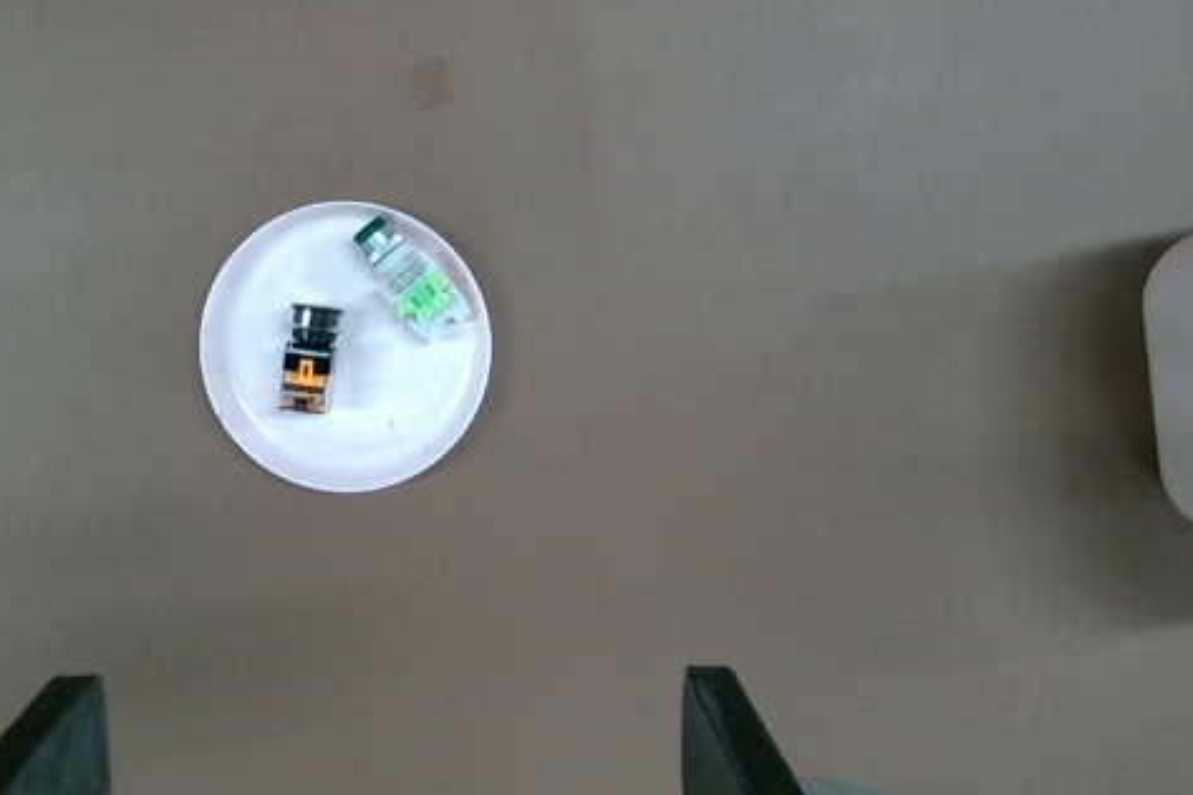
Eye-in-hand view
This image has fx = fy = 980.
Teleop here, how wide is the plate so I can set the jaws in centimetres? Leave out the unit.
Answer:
18.5
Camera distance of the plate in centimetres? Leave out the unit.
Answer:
63.5
